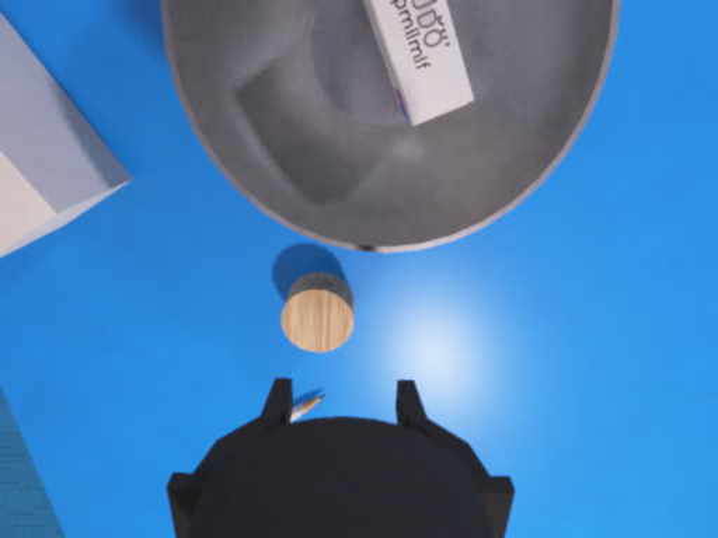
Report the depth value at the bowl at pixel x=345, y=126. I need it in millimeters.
Approximately 238 millimeters.
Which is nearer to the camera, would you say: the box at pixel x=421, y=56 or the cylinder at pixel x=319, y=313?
The box.
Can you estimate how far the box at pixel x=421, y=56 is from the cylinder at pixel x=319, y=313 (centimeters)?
Approximately 14.9 centimeters.
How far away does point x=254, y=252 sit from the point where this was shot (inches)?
Approximately 10.8 inches.
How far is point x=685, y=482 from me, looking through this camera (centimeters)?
Approximately 34.8 centimeters.
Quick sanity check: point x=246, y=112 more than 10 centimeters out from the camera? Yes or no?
Yes.
